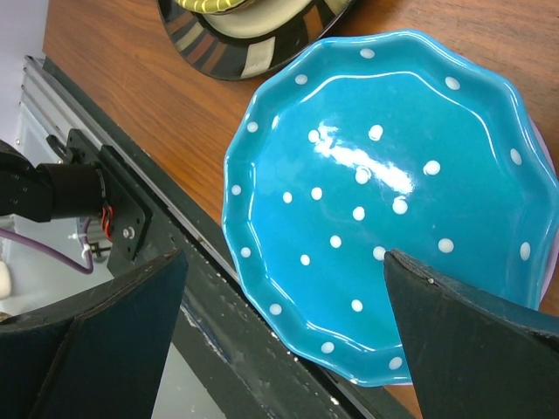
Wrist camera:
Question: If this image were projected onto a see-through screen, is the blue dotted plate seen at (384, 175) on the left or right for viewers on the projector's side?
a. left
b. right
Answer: b

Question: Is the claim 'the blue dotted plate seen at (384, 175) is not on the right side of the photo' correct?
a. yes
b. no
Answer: b

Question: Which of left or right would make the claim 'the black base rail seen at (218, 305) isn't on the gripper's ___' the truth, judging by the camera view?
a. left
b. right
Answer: b

